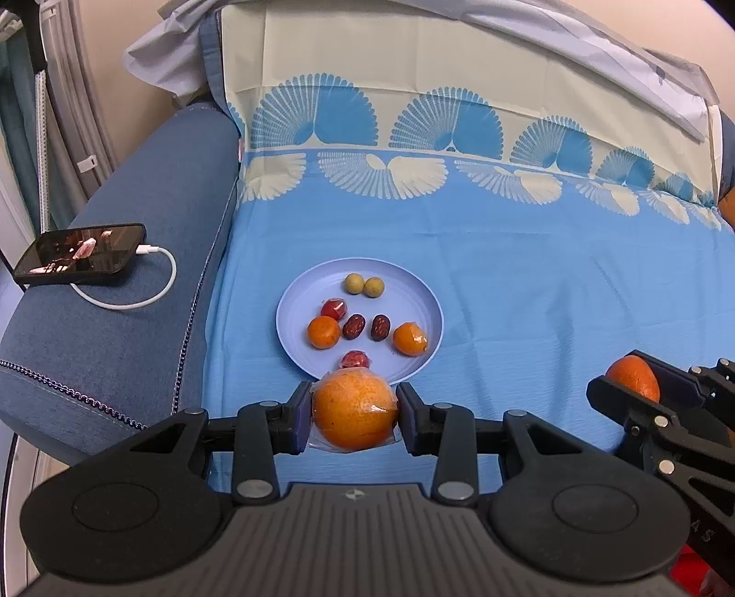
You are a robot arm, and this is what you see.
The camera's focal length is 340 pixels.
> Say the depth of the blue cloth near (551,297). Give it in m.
0.462 m.
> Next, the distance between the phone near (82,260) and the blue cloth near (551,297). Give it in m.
0.600 m.
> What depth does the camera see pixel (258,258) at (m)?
0.499 m.
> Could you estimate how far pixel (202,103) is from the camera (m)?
0.592 m.
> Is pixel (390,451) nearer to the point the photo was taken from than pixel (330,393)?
No.
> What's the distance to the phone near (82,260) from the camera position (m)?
0.246 m.
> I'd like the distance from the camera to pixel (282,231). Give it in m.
0.548 m.
